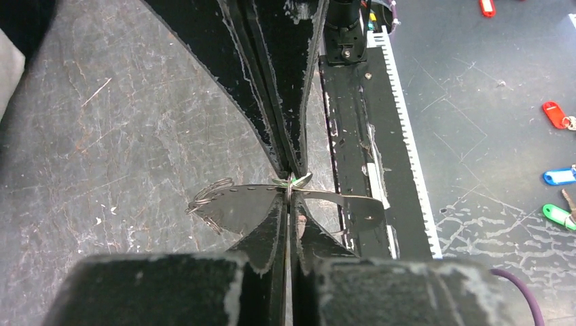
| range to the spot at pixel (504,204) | 415 mm |
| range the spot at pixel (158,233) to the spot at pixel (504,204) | 495 mm |
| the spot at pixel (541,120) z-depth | 461 mm |
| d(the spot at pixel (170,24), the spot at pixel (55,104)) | 576 mm |
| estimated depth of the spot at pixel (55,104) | 499 mm |
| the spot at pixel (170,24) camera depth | 70 mm |
